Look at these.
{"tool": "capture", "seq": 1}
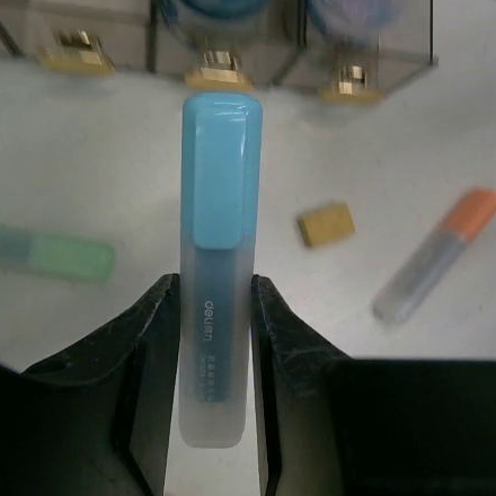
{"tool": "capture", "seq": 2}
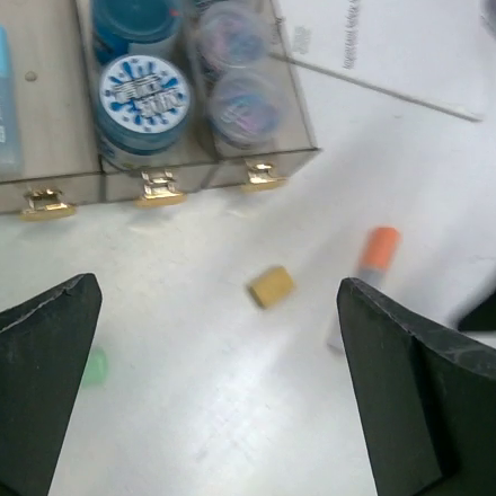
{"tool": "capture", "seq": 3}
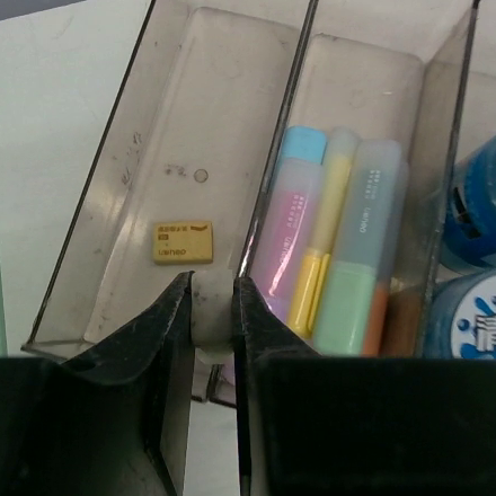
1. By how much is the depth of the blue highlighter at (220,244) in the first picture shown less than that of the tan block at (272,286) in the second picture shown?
238mm
